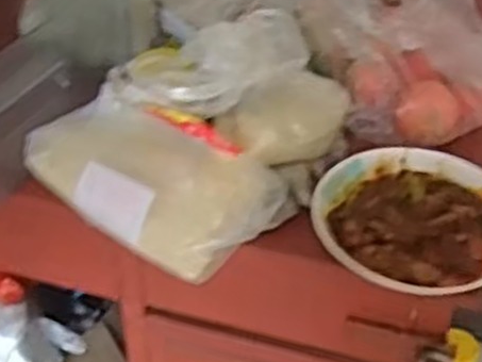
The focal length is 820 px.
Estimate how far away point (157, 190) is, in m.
0.844
